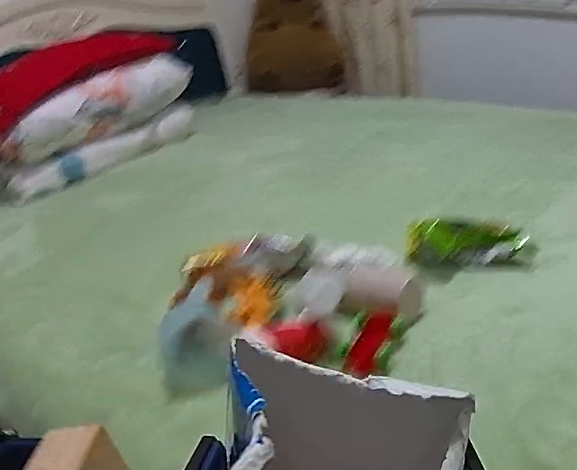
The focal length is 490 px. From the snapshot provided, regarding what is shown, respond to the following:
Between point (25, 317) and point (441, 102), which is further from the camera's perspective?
point (441, 102)

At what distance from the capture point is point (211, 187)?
96.9cm

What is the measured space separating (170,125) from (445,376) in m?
1.429

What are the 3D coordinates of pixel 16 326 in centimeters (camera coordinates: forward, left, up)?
(52.4, 33.3, -9.6)

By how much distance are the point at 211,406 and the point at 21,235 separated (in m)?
0.760

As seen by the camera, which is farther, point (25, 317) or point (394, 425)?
point (25, 317)

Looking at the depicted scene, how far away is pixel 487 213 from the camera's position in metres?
0.644

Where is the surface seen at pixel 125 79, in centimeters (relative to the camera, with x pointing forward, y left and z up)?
(142.7, 50.9, 49.9)

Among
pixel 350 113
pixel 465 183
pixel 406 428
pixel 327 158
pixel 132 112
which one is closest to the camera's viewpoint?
pixel 406 428

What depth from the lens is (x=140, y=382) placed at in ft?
1.255

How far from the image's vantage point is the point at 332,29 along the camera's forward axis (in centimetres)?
260.8

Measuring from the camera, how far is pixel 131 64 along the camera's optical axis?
1473 mm

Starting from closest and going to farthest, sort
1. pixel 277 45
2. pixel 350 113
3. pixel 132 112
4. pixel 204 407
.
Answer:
pixel 204 407, pixel 132 112, pixel 350 113, pixel 277 45

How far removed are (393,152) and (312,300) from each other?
2.419 ft

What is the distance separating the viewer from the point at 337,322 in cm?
42.7

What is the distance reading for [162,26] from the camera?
217.6 cm

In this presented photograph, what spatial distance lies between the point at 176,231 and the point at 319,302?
0.429m

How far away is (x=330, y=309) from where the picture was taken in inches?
14.40

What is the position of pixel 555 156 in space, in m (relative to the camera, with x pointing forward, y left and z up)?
(0.916, -0.550, 0.186)

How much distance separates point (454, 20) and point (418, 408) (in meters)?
2.589

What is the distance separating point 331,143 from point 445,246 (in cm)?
75.4

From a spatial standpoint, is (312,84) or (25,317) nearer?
(25,317)

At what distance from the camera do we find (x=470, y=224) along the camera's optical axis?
492mm
